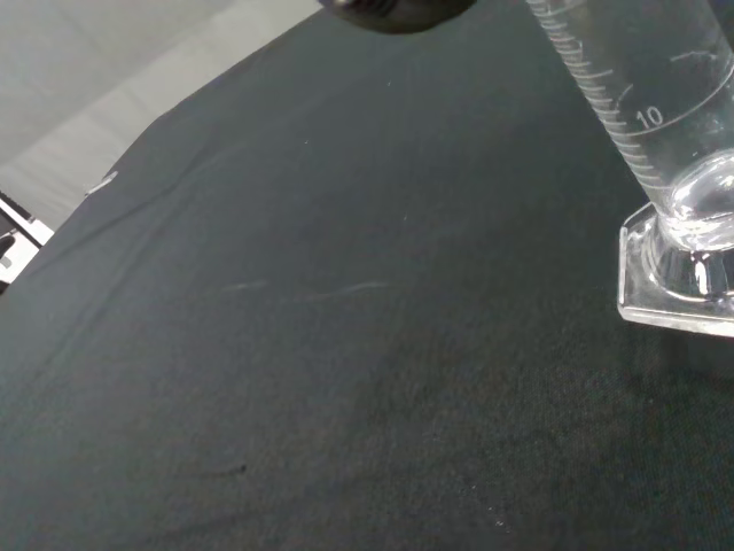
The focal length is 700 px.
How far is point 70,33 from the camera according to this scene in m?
1.833

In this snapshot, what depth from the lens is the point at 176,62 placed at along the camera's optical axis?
5.966 ft

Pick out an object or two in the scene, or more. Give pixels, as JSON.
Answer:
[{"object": "graduated cylinder", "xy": [660, 138]}]

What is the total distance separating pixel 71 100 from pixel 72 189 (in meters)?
0.379

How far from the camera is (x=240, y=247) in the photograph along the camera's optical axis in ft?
1.235

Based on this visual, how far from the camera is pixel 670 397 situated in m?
0.151

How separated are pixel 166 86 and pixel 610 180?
72.53 inches

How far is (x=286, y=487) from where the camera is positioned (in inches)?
8.14

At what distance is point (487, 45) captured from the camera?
1.224 feet

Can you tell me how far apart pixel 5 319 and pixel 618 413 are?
0.557 m

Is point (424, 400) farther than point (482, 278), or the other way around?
point (482, 278)

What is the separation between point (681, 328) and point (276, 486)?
121mm

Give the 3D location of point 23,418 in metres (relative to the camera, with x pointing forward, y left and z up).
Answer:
(0.384, 0.188, -0.077)

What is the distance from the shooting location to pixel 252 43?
67.36 inches

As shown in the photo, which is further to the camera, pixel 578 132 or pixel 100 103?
pixel 100 103

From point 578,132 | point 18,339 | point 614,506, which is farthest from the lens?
point 18,339

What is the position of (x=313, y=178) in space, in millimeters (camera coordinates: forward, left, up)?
(386, 31, 54)

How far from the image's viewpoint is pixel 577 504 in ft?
0.478
